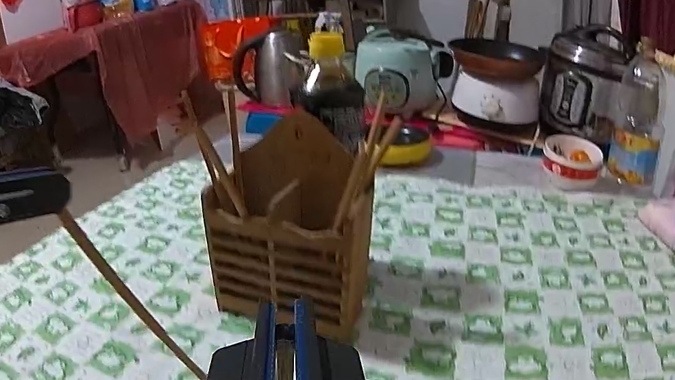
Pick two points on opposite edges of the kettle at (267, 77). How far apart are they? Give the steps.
True span ~ 22.0 cm
Edges: (267, 105), (269, 30)
Span in the image = sqrt((269 - 267)**2 + (105 - 30)**2) = 75 px
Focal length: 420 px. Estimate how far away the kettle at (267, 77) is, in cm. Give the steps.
Distance = focal length * true span / span in the image = 420 * 22.0 / 75 = 123.2 cm
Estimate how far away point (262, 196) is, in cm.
42.3
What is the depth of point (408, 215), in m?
0.596
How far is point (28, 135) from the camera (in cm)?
177.0
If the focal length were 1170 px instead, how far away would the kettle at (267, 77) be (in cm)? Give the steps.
Distance = focal length * true span / span in the image = 1170 * 22.0 / 75 = 343.2 cm
